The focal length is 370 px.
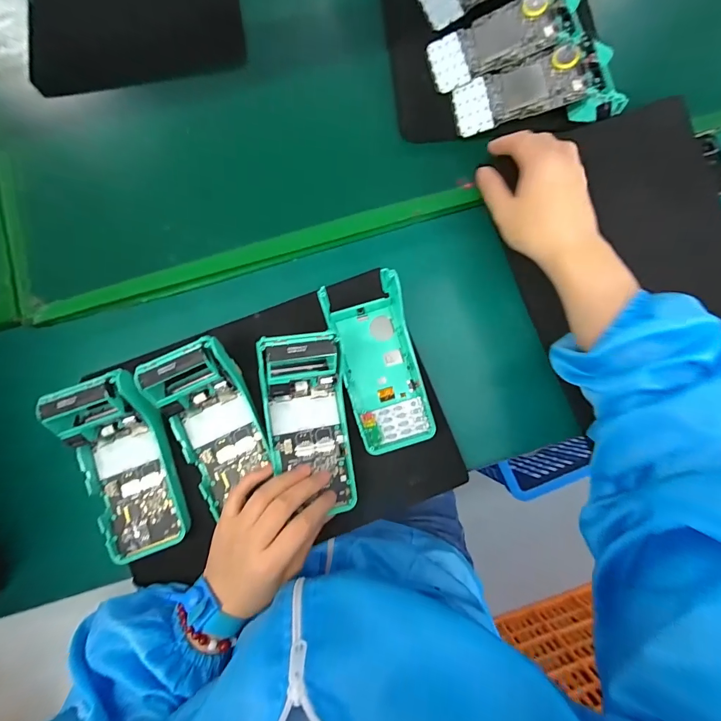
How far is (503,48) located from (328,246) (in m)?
0.286

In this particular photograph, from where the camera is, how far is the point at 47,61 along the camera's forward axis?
0.441 metres

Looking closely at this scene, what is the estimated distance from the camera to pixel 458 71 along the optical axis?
41.9 cm

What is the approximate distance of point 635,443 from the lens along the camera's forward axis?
283mm

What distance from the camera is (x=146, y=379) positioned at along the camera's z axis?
0.329 metres

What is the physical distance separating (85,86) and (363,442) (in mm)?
571

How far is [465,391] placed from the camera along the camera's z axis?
1.454 ft

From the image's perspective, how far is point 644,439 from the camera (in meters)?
0.279

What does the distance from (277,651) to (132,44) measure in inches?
27.84

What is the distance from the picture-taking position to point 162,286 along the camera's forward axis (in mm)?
411

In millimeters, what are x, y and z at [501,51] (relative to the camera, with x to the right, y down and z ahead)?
(154, -338, 407)

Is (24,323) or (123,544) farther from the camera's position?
(24,323)

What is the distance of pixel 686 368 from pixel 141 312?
504 mm

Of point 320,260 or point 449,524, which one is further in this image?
point 449,524

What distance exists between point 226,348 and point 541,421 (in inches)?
13.64

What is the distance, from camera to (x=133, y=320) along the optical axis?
423mm

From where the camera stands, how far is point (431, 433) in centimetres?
37.3

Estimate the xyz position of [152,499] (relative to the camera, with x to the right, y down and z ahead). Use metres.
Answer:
(-0.205, 0.137, 0.366)

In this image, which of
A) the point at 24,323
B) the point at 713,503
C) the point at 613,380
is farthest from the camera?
the point at 24,323

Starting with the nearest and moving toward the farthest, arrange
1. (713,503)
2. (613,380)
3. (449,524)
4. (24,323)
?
(713,503)
(613,380)
(24,323)
(449,524)

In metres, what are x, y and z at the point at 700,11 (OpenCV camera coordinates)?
(0.562, -0.577, 0.614)

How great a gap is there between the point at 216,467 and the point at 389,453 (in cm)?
17.3
